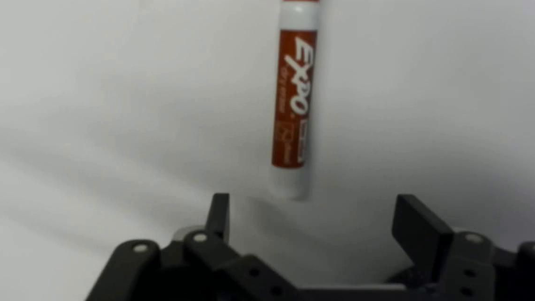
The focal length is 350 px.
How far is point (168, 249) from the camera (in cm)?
12.0
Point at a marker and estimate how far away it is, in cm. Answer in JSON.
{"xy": [299, 14], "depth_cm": 14.5}
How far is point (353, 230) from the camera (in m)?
0.202
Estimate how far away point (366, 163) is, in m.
0.183
